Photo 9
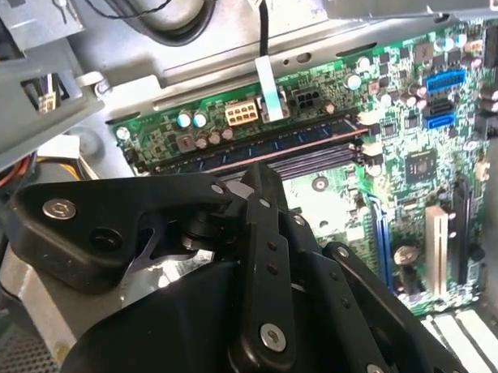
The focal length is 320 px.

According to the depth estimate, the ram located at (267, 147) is 191 mm from the camera.
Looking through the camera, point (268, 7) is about 193 mm away.
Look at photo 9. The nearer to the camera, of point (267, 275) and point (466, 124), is point (267, 275).
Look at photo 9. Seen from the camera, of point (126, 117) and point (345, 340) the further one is point (126, 117).
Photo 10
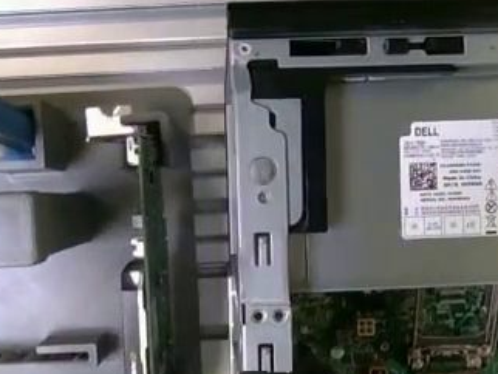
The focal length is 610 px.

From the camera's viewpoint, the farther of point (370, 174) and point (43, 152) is point (43, 152).
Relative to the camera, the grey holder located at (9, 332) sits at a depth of 361 mm.
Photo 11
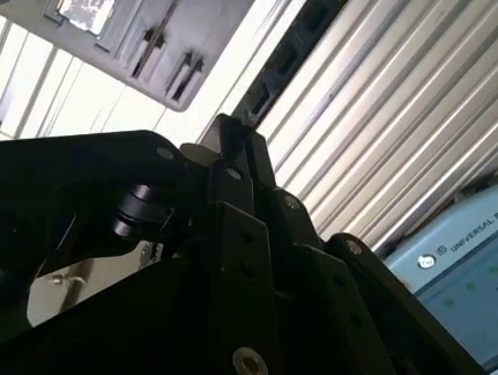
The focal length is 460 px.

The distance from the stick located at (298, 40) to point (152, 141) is 61 mm.
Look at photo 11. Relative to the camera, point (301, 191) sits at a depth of 440 mm.
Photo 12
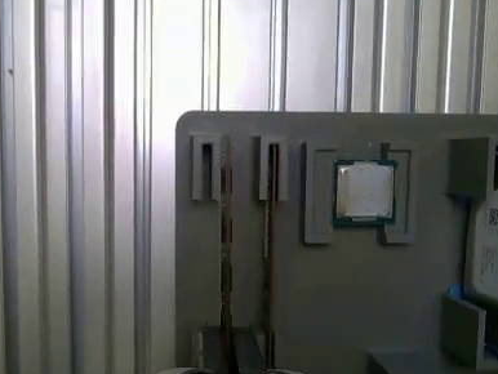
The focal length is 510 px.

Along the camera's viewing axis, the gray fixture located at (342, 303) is 309 mm out.
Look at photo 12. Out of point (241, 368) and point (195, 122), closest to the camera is point (241, 368).
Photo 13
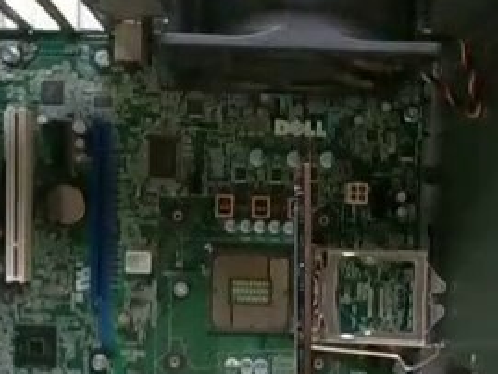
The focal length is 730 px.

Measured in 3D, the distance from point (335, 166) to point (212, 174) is 64 mm.
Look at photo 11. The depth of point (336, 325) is 79 mm.
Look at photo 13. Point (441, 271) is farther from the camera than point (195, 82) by 59 mm.
